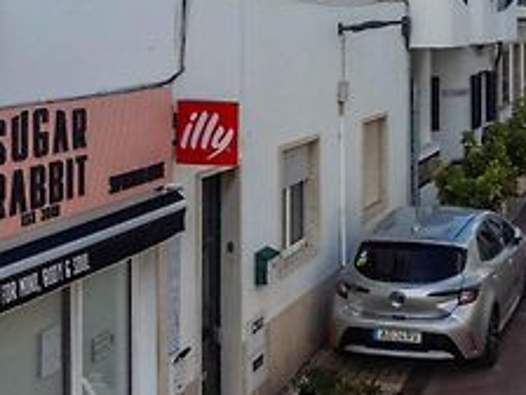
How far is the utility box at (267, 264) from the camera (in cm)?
1057.0
